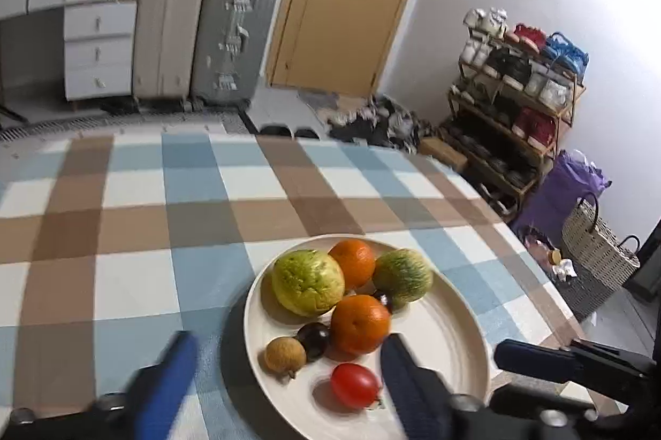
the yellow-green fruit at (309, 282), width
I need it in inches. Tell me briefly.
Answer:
In reality, the yellow-green fruit at (309, 282) is 2 in wide.
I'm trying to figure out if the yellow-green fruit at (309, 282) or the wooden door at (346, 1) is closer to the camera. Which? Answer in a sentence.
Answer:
Comparing how far the yellow-green fruit at (309, 282) and the wooden door at (346, 1) are from the camera, the nearer is the yellow-green fruit.
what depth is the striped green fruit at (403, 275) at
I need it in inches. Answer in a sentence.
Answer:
The z-distance from the camera to the striped green fruit at (403, 275) is 10 in.
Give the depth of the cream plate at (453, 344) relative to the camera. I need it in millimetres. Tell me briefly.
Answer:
The depth of the cream plate at (453, 344) is 251 mm.
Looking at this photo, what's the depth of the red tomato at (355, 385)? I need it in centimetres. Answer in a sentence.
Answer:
The z-distance from the camera to the red tomato at (355, 385) is 18 cm.
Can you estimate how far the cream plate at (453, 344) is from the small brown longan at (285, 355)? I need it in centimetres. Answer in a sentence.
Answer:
The vector from the small brown longan at (285, 355) to the cream plate at (453, 344) has a length of 16 cm.
